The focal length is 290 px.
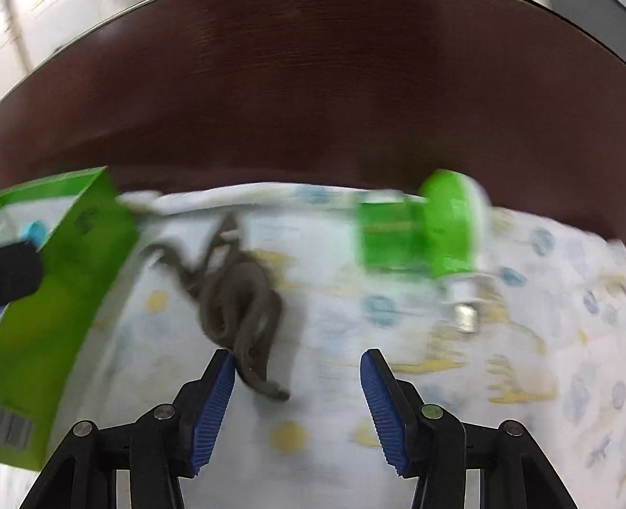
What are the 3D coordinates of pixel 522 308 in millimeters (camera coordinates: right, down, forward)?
(132, 30, 148)

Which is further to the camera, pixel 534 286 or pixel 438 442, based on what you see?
pixel 534 286

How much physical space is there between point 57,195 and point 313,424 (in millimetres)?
257

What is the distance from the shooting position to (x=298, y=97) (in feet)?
0.467

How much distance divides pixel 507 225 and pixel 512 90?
0.090m

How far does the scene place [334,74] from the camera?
0.424 feet

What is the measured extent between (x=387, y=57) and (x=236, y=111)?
0.089 metres

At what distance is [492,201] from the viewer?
0.534 ft

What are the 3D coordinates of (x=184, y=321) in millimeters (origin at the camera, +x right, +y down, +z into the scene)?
(-73, 37, 153)

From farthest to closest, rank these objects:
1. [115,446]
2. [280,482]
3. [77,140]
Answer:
[77,140]
[280,482]
[115,446]

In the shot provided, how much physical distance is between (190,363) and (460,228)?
0.153m

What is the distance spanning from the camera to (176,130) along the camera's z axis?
0.543 feet

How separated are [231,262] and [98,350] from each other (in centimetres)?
10.6

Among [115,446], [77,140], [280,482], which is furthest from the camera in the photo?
[77,140]

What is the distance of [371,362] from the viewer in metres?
0.102

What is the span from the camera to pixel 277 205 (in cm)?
19.1

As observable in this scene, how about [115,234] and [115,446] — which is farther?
[115,234]

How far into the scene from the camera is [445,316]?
0.149 metres

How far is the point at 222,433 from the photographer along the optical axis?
114 millimetres

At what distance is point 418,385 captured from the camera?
0.416 feet

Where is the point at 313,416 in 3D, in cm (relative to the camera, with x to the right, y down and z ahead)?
(0.1, 7.4, 12.0)

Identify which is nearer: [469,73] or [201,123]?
[469,73]

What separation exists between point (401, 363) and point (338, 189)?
0.362ft
